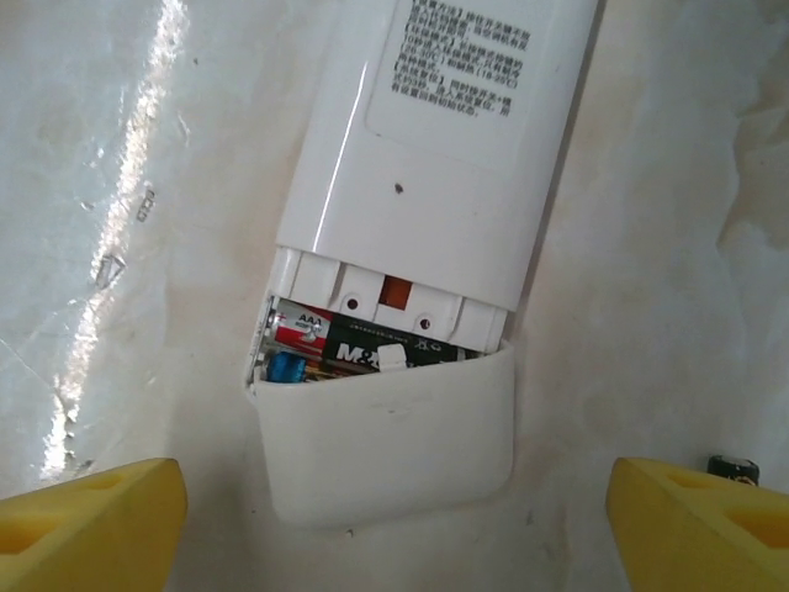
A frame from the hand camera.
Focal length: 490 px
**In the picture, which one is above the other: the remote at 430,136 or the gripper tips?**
the remote at 430,136

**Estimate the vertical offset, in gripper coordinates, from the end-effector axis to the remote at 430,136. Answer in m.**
0.060 m up

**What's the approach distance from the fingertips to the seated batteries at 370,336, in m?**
0.022 m

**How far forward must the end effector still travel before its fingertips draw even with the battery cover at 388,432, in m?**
0.011 m

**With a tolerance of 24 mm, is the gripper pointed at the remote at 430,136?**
no

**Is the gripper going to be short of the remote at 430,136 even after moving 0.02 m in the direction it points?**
yes

